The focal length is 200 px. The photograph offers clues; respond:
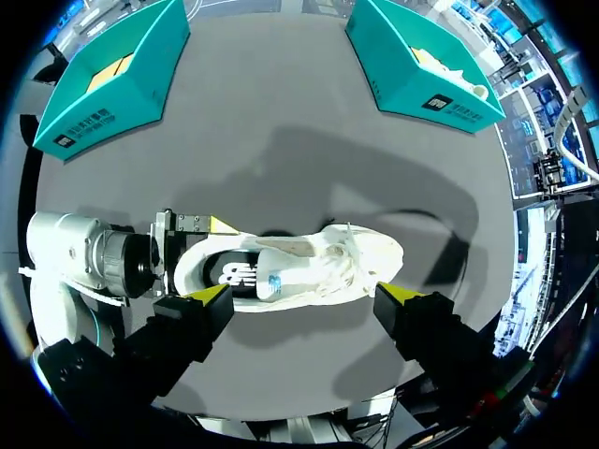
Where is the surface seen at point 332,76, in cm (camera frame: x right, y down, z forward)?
(5.7, -27.5, 31.8)

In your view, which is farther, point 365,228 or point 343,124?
point 343,124

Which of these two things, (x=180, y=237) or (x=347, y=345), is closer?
(x=180, y=237)

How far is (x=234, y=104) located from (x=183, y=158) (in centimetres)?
12.3

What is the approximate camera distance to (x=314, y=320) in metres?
0.276

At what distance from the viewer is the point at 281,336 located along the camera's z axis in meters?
0.264

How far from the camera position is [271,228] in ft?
0.911

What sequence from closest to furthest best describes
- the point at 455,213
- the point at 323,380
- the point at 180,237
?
the point at 180,237 < the point at 323,380 < the point at 455,213

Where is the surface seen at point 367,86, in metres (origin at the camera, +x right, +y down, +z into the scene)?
(0.130, -0.264, 0.329)

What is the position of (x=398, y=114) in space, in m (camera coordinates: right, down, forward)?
(0.193, -0.207, 0.335)

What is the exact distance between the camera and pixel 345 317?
0.284 m

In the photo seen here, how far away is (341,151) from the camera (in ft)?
1.003

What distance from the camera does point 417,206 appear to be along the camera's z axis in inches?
12.73

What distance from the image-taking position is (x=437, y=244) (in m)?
0.326

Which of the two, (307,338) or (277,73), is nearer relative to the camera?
(307,338)

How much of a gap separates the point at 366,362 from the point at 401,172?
1.178ft

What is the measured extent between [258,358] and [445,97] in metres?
0.565

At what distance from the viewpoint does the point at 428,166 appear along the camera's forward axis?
0.337m

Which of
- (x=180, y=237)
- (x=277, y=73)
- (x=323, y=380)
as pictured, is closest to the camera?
(x=180, y=237)

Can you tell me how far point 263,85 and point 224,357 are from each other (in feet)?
1.543

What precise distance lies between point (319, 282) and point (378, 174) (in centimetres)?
20.8

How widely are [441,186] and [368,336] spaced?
1.072 ft

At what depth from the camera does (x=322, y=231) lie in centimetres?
26.8
